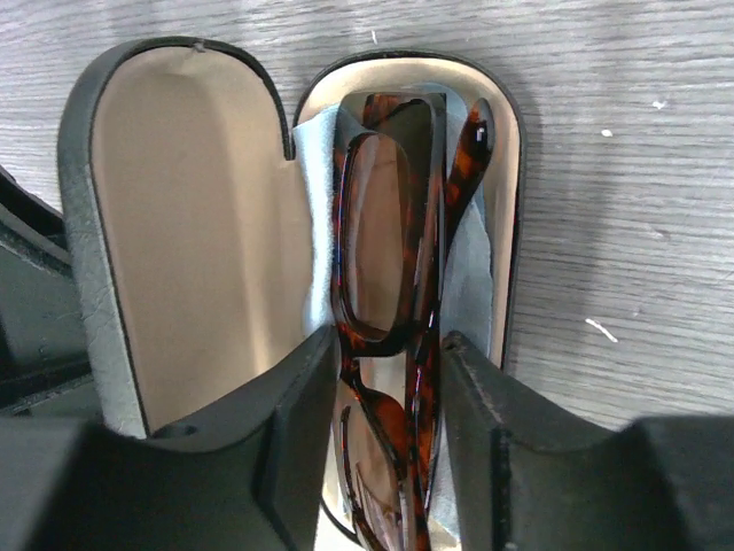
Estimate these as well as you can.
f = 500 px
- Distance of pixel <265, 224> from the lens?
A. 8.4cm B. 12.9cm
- B
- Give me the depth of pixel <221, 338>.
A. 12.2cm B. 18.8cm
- A
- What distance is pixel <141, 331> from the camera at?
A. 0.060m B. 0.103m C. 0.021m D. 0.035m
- B
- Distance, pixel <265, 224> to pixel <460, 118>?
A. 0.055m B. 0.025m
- A
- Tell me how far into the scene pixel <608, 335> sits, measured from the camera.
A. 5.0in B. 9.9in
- A
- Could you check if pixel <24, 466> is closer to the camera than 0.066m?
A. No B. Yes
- B
